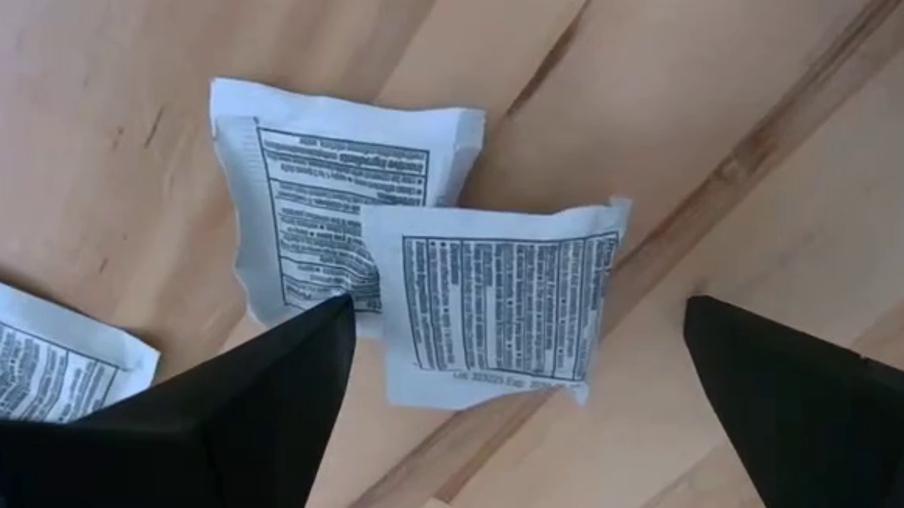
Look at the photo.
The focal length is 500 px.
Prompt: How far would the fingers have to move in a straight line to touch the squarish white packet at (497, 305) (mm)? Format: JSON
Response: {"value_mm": 15}

